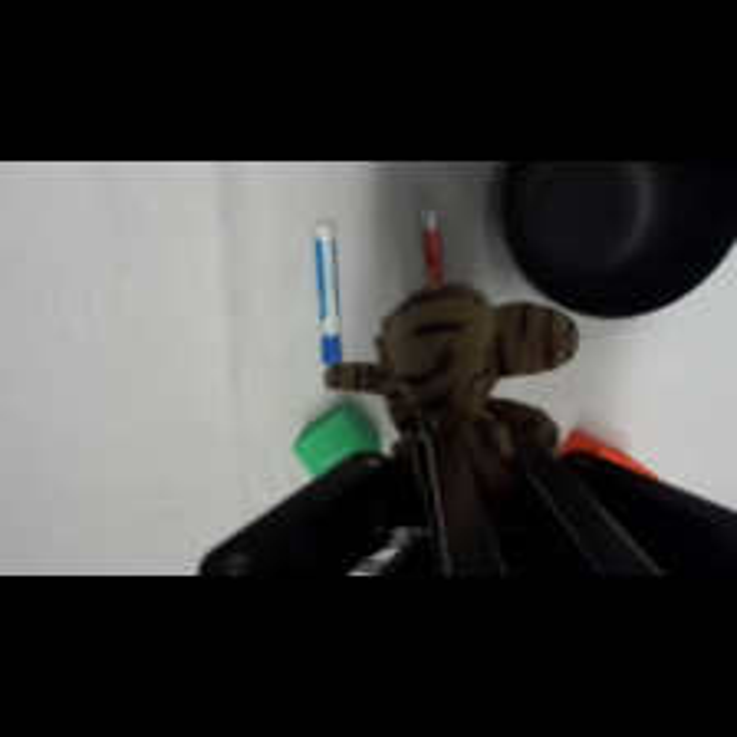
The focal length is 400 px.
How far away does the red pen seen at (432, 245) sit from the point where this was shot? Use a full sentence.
The red pen seen at (432, 245) is at a depth of 13.3 in.
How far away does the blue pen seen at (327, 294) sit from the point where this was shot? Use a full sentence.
The blue pen seen at (327, 294) is at a depth of 13.7 in.
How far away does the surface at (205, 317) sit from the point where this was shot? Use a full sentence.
The surface at (205, 317) is at a depth of 14.6 in.
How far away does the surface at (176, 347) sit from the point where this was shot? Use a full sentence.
The surface at (176, 347) is at a depth of 14.9 in.
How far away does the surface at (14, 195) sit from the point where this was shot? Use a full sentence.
The surface at (14, 195) is at a depth of 14.1 in.
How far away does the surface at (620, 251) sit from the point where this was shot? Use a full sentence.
The surface at (620, 251) is at a depth of 13.5 in.
